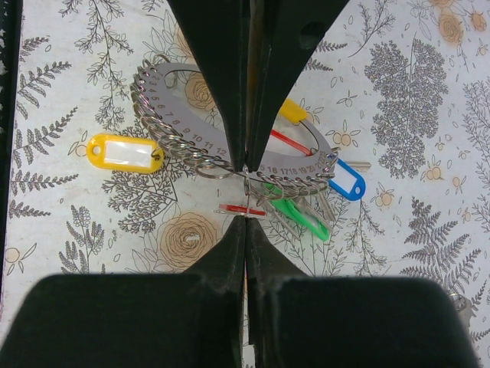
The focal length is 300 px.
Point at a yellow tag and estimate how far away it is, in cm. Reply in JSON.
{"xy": [112, 152], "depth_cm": 18.7}
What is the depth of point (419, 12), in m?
0.271
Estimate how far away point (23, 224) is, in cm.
17.7
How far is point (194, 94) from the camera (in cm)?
21.0
